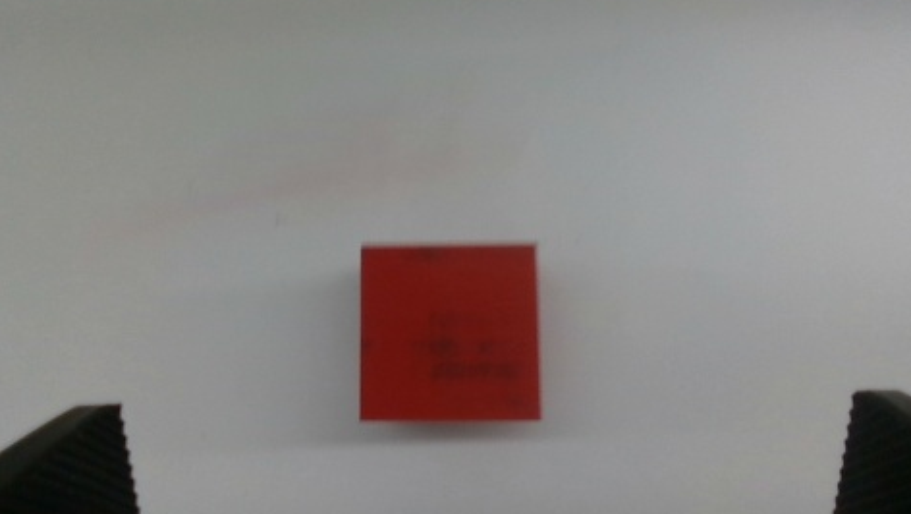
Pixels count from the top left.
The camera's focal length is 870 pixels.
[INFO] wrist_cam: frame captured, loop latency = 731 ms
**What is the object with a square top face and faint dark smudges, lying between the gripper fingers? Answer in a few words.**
A red block

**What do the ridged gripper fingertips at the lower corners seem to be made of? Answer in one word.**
Rubber

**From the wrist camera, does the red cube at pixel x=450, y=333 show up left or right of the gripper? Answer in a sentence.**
To bring the tool in line with the red cube at pixel x=450, y=333, nudge it left.

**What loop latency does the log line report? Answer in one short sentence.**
The loop latency is 731 ms.

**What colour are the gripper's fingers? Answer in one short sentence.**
The gripper's fingers are black.

